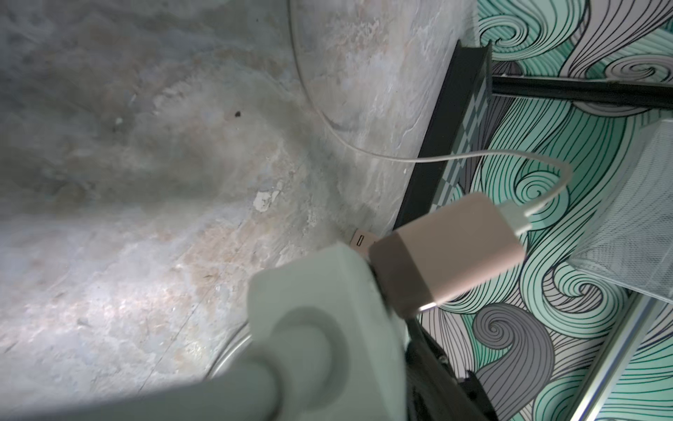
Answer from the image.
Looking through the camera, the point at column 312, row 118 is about 0.163 m away.
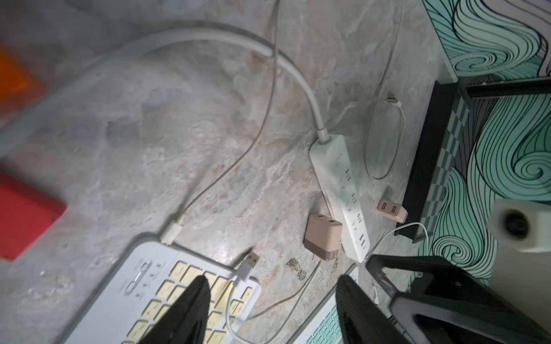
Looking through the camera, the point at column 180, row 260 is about 0.168 m away.
